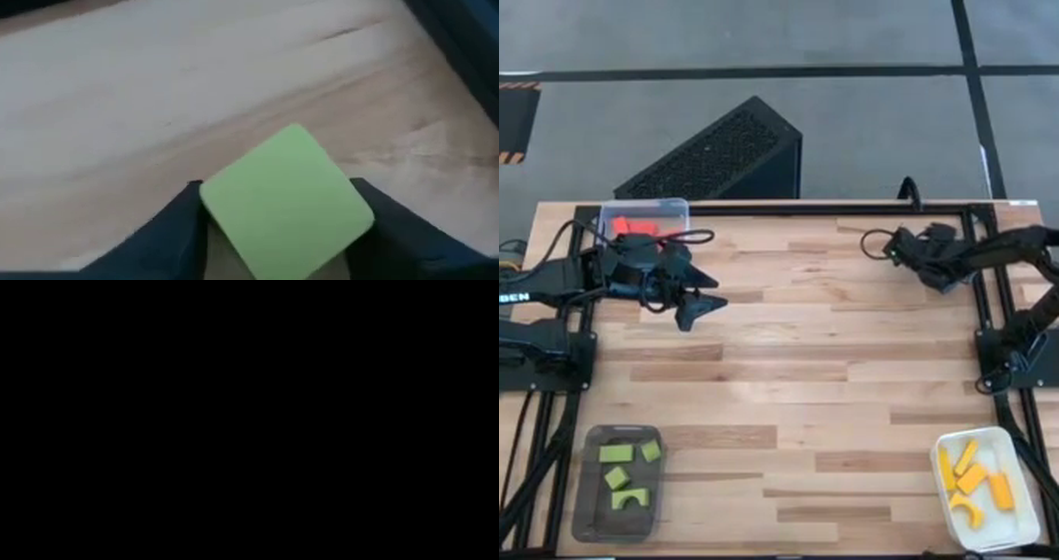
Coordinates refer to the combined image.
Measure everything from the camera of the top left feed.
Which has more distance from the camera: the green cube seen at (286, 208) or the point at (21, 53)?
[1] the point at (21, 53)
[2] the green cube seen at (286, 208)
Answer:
1
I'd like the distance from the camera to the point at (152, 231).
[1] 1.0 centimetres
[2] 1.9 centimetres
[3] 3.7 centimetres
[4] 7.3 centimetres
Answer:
4
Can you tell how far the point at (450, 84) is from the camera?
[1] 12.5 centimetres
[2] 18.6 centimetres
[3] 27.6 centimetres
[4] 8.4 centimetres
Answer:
1
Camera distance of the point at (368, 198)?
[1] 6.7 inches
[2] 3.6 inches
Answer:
2
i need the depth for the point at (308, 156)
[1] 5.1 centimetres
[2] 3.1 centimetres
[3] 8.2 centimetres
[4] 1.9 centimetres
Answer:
3
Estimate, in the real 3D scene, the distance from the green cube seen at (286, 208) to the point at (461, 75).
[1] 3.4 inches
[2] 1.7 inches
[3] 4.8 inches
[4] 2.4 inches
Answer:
1
